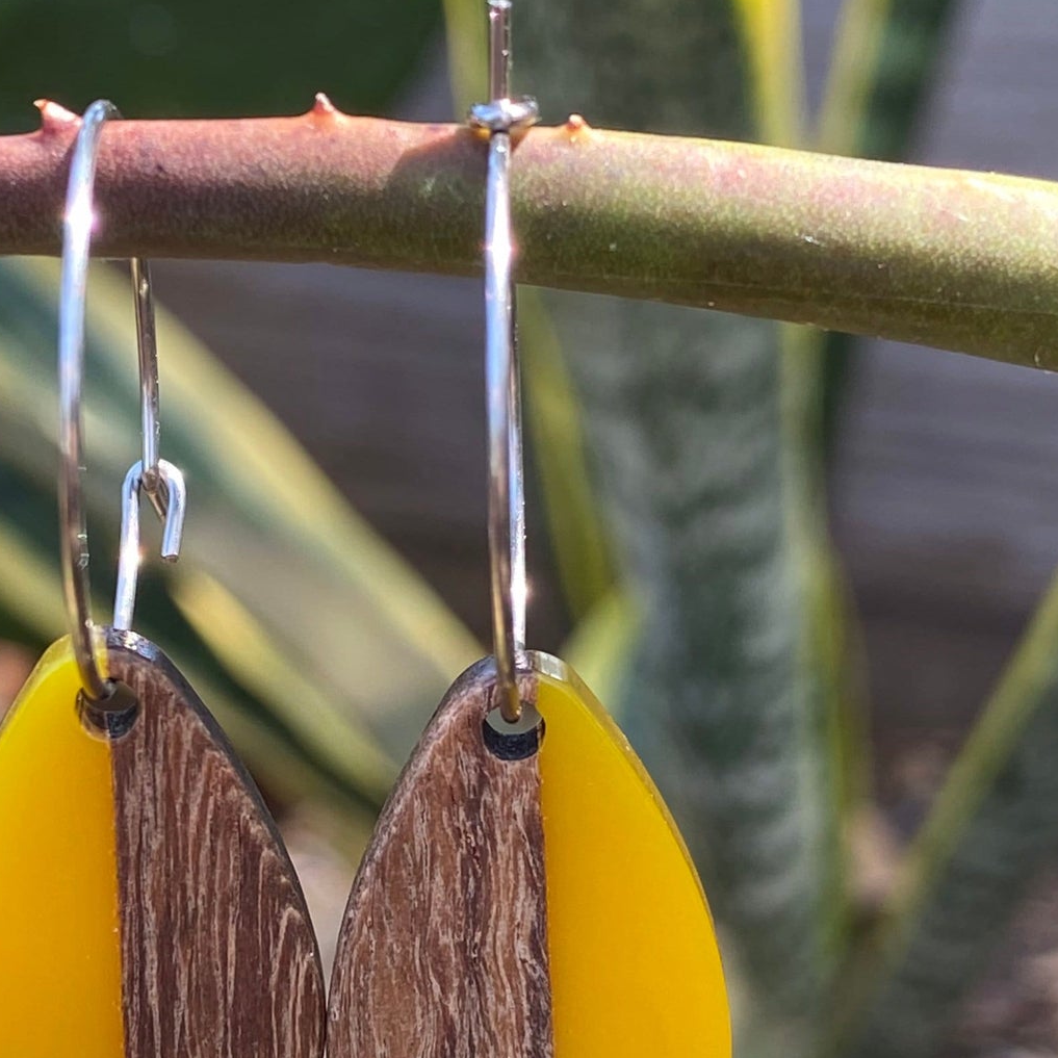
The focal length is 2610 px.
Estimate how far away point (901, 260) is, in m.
0.100
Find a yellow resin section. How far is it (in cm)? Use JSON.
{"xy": [31, 954], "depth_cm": 12.3}
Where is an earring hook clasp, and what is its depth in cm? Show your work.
Position in the image: (500, 361)
Endpoints: (494, 0), (512, 721)
Size in the image = √((512 − 494)² + (721 − 0)²) = 721 px
Real size ≈ 2.9 cm
Depth = focal length × real size ÷ size in the image = 2610 × 2.9 ÷ 721 = 10.5 cm
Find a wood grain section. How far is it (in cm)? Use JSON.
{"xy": [204, 944], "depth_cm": 12.2}
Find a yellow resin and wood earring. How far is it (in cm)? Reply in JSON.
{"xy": [520, 904], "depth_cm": 11.9}
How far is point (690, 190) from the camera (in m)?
0.099
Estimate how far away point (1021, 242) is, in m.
0.100
